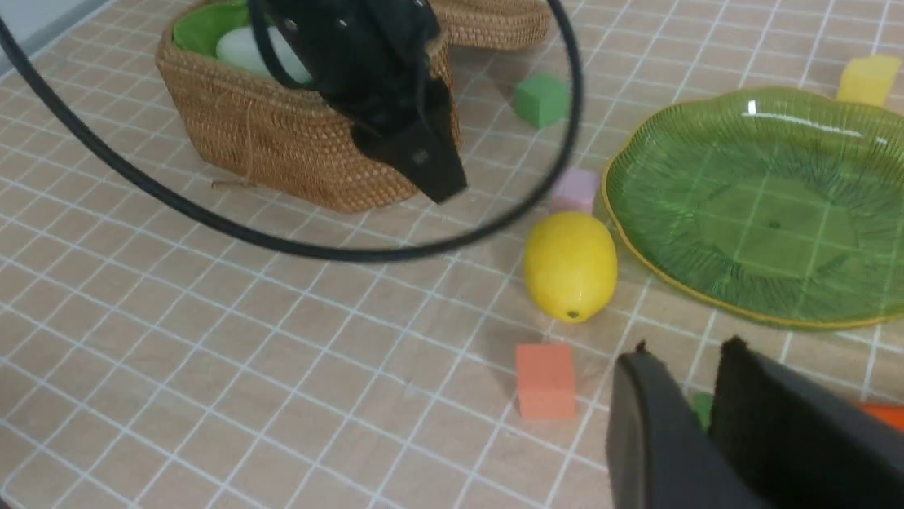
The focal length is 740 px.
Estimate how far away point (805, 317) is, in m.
0.497
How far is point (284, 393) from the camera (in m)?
0.536
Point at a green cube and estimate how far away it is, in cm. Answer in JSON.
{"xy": [540, 98], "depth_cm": 67.5}
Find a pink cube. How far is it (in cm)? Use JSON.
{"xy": [575, 188], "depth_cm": 58.3}
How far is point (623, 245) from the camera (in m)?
0.577
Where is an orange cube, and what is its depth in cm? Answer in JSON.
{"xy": [543, 359], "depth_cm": 47.4}
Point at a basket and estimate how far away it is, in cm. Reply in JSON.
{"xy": [268, 132], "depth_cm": 62.3}
